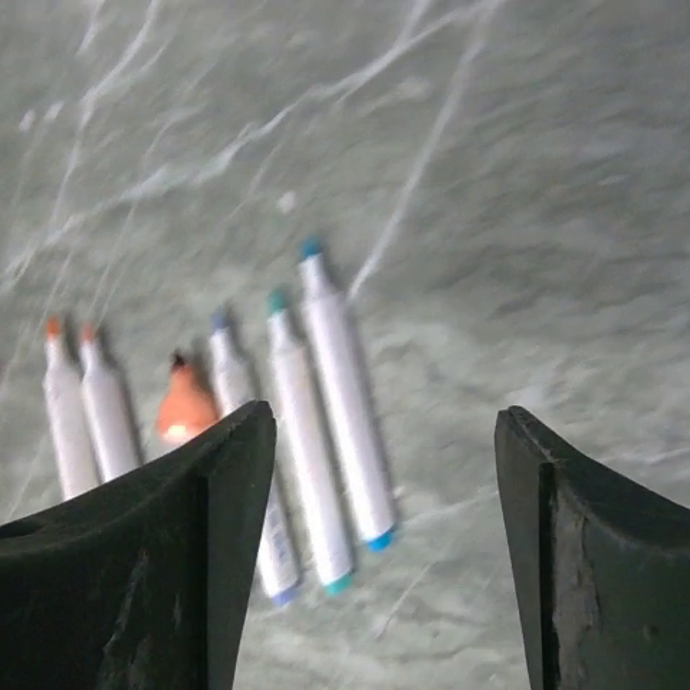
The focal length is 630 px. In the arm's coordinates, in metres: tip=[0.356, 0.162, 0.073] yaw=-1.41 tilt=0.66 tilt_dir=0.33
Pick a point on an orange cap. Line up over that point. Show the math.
Orange cap: at (189, 413)
Where the gripper would land: (418, 354)
Gap right in the picture ≈ -0.079 m
Gap up in the picture ≈ -0.021 m
Picture right, in the arm's axes = (cos(yaw), sin(yaw)) = (cos(-1.41), sin(-1.41)) = (0.160, -0.987)
Picture up, in the arm's axes = (-sin(yaw), cos(yaw)) = (0.987, 0.160)
Move = gap right * picture right + gap up * picture up = -0.079 * (0.160, -0.987) + (-0.021) * (0.987, 0.160) = (-0.033, 0.075) m
Target = tip + move = (0.356, 0.162) + (-0.033, 0.075) = (0.323, 0.237) m
Length of the move = sqrt((-0.033)^2 + 0.075^2) = 0.082 m
Lined up before moving (within 0.02 m)? 0.082 >= 0.02, so no
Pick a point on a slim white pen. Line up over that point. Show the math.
Slim white pen: at (289, 358)
Where the gripper would land: (418, 354)
Gap right in the picture ≈ -0.044 m
Gap up in the picture ≈ -0.001 m
Picture right, in the arm's axes = (cos(yaw), sin(yaw)) = (cos(-1.41), sin(-1.41)) = (0.160, -0.987)
Picture up, in the arm's axes = (-sin(yaw), cos(yaw)) = (0.987, 0.160)
Move = gap right * picture right + gap up * picture up = -0.044 * (0.160, -0.987) + (-0.001) * (0.987, 0.160) = (-0.008, 0.043) m
Target = tip + move = (0.356, 0.162) + (-0.008, 0.043) = (0.348, 0.205) m
Length of the move = sqrt((-0.008)^2 + 0.043^2) = 0.044 m
Lined up before moving (within 0.02 m)? 0.044 >= 0.02, so no
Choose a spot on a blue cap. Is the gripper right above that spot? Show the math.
Blue cap: at (378, 542)
Where the gripper would land: (418, 354)
Gap right in the picture ≈ -0.014 m
Gap up in the picture ≈ -0.068 m
Picture right, in the arm's axes = (cos(yaw), sin(yaw)) = (cos(-1.41), sin(-1.41)) = (0.160, -0.987)
Picture up, in the arm's axes = (-sin(yaw), cos(yaw)) = (0.987, 0.160)
Move = gap right * picture right + gap up * picture up = -0.014 * (0.160, -0.987) + (-0.068) * (0.987, 0.160) = (-0.069, 0.003) m
Target = tip + move = (0.356, 0.162) + (-0.069, 0.003) = (0.287, 0.165) m
Length of the move = sqrt((-0.069)^2 + 0.003^2) = 0.069 m
Lined up (within 0.02 m)? 0.069 >= 0.02, so no
